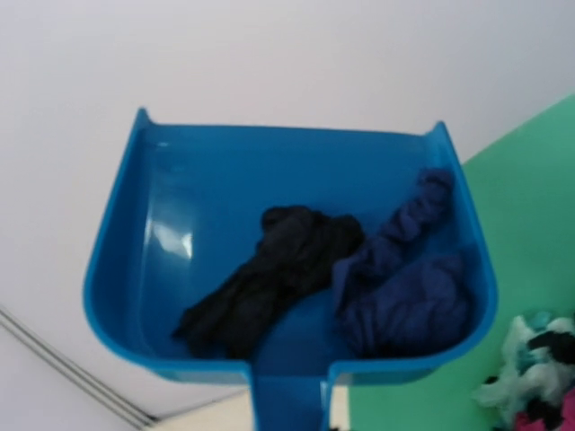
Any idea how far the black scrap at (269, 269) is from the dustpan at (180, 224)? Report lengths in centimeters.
3.7 cm

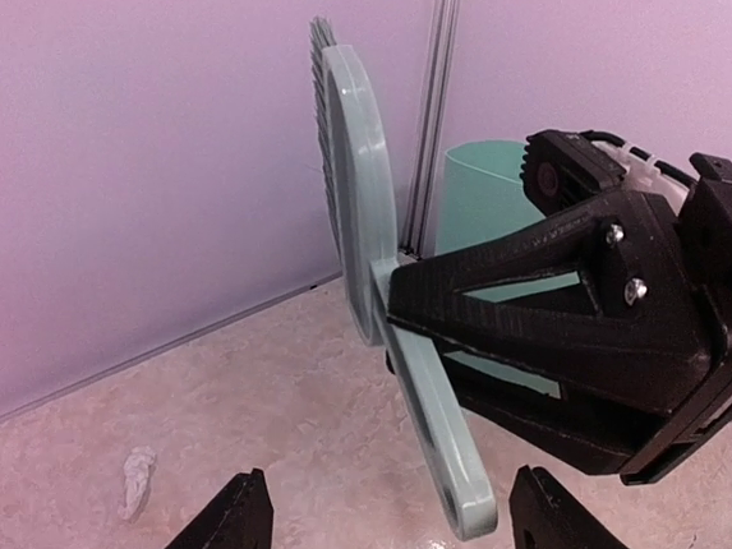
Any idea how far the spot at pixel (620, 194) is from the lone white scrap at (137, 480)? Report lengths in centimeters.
43.2 cm

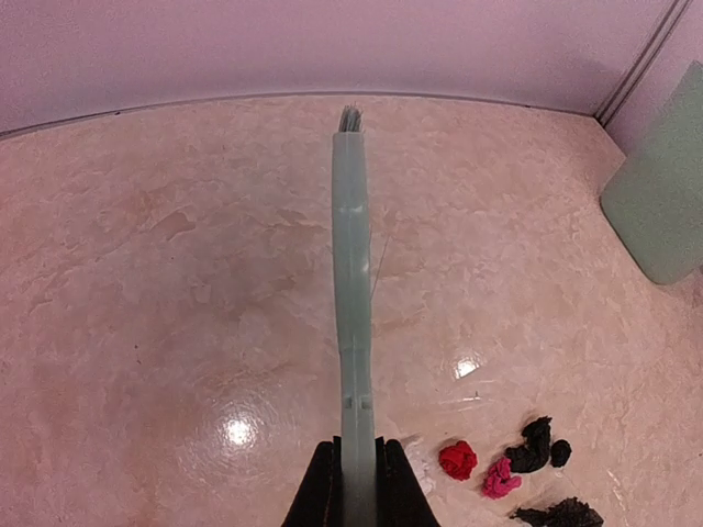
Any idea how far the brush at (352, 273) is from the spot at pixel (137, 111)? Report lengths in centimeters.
44.9 cm

